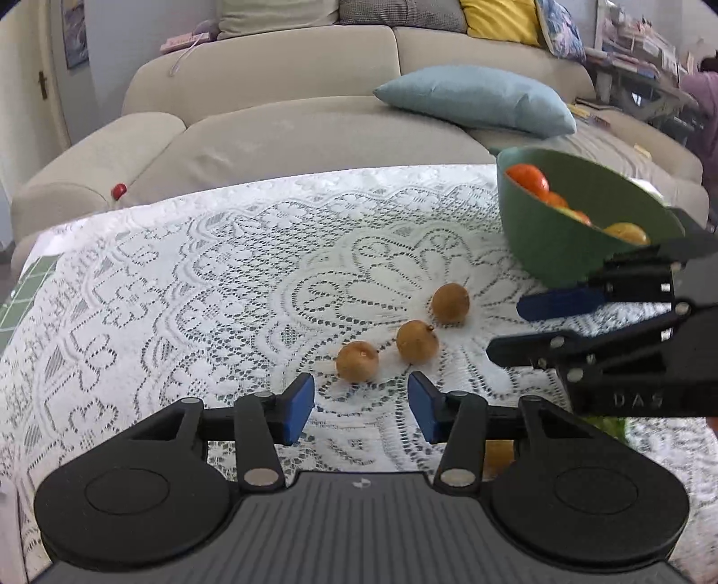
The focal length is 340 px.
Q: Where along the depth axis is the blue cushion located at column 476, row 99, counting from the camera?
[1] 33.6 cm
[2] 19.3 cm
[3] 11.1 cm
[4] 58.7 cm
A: 4
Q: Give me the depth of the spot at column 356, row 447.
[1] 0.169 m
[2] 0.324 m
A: 1
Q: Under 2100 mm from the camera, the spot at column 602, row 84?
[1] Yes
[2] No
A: 1
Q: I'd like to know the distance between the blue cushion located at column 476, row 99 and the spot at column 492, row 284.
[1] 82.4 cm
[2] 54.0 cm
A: 2
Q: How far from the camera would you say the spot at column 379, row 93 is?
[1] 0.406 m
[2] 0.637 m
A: 2
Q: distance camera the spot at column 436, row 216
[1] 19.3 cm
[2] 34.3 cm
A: 2
